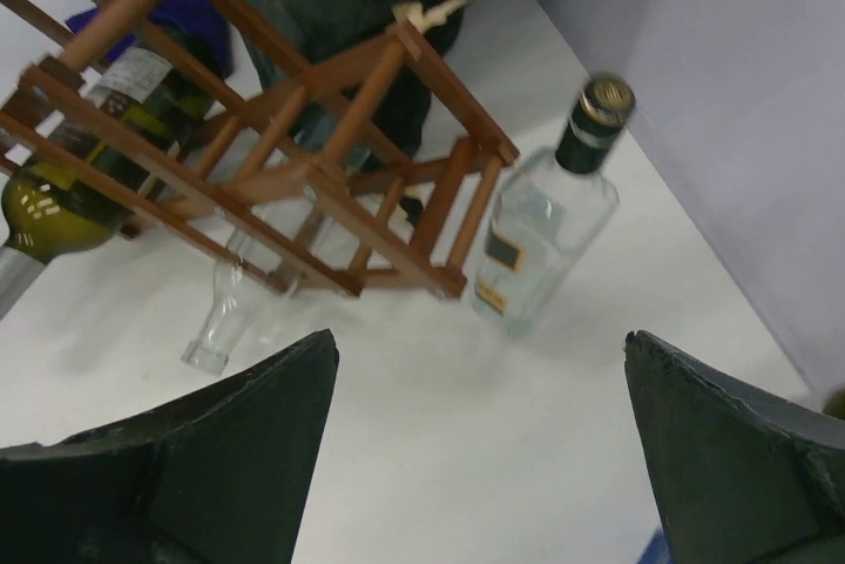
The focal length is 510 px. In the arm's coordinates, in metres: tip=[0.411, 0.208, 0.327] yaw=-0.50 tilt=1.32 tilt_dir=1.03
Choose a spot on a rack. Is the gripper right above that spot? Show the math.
Rack: pixel (309, 176)
Spot straight below the gripper: (422, 456)
Gap right in the picture: about -0.076 m
Gap up in the picture: about 0.110 m
Picture right, in the arm's axes = (cos(yaw), sin(yaw)) = (cos(-0.50), sin(-0.50)) = (0.878, -0.479)
Picture up, in the arm's axes = (-sin(yaw), cos(yaw)) = (0.479, 0.878)
Move = gap right * picture right + gap up * picture up = -0.076 * (0.878, -0.479) + 0.110 * (0.479, 0.878) = (-0.014, 0.133) m
New position = tip + move = (0.411, 0.208) + (-0.014, 0.133) = (0.397, 0.341) m
Length of the move = sqrt((-0.014)^2 + 0.133^2) = 0.134 m
Lined up (within 0.02 m)? 0.134 >= 0.02, so no
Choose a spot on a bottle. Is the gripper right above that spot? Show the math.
Bottle: pixel (558, 199)
Spot straight below the gripper: (422, 456)
Gap right in the picture: about 0.063 m
Gap up in the picture: about 0.128 m
Picture right, in the arm's axes = (cos(yaw), sin(yaw)) = (cos(-0.50), sin(-0.50)) = (0.878, -0.479)
Picture up, in the arm's axes = (-sin(yaw), cos(yaw)) = (0.479, 0.878)
Move = gap right * picture right + gap up * picture up = 0.063 * (0.878, -0.479) + 0.128 * (0.479, 0.878) = (0.117, 0.082) m
New position = tip + move = (0.411, 0.208) + (0.117, 0.082) = (0.528, 0.290) m
Length of the move = sqrt(0.117^2 + 0.082^2) = 0.143 m
Lined up (within 0.02 m)? 0.143 >= 0.02, so no
